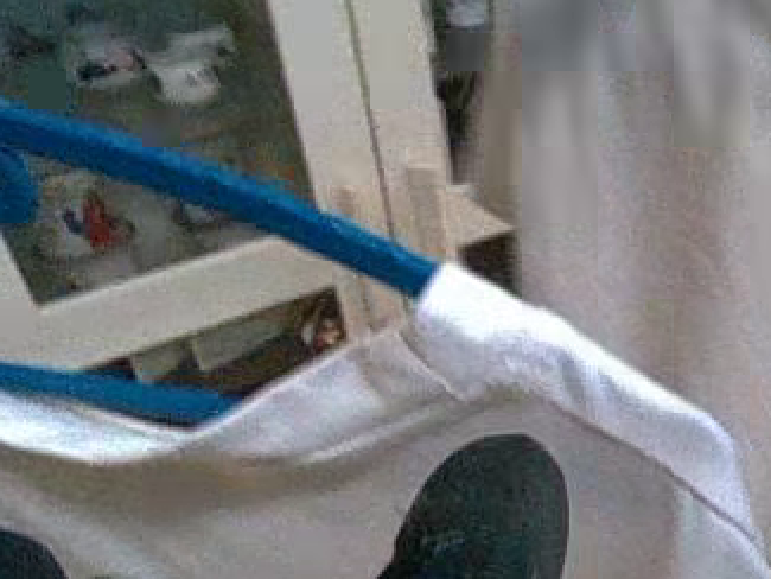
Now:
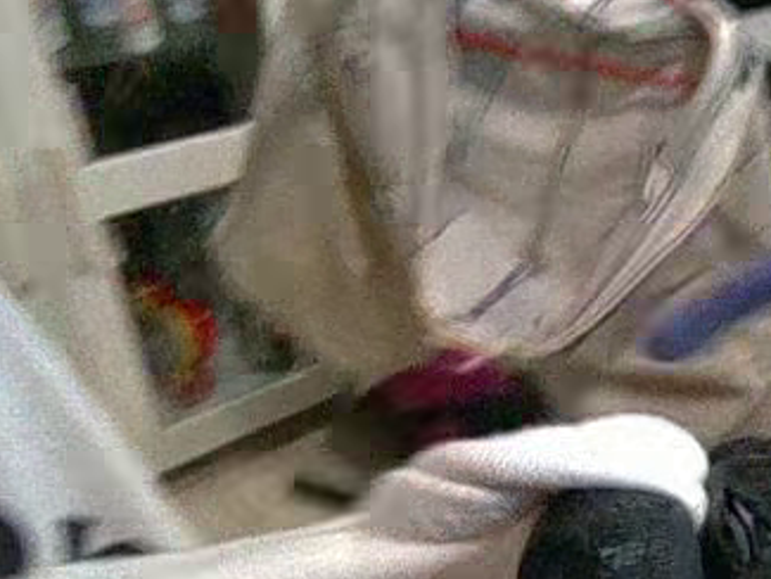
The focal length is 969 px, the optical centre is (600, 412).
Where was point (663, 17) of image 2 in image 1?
out of view
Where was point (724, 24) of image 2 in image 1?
out of view
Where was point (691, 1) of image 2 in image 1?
out of view
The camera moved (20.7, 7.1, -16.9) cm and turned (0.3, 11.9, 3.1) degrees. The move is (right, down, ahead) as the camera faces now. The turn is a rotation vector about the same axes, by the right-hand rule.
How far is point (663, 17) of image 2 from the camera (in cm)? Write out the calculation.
Match in image 1: out of view, so can't triangulate
Depth ≈ 65.2 cm
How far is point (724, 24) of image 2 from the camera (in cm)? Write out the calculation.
Match in image 1: out of view, so can't triangulate
Depth ≈ 64.5 cm
